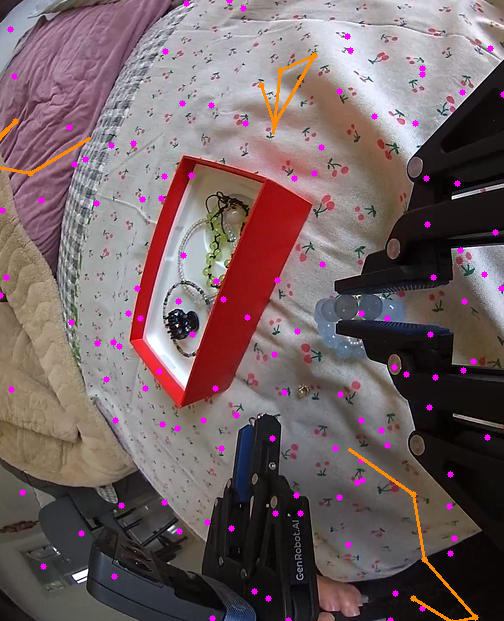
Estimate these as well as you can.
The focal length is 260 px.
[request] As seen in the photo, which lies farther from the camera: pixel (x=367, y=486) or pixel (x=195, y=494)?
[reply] pixel (x=195, y=494)
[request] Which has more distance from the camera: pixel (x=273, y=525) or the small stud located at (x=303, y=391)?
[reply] the small stud located at (x=303, y=391)
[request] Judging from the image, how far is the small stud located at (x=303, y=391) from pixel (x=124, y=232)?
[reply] roughly 0.311 metres
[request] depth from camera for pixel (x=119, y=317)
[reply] roughly 0.328 metres
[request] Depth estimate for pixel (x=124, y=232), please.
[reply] roughly 0.331 metres
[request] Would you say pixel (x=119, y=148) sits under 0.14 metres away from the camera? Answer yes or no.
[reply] no
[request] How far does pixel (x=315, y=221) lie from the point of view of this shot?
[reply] roughly 0.173 metres
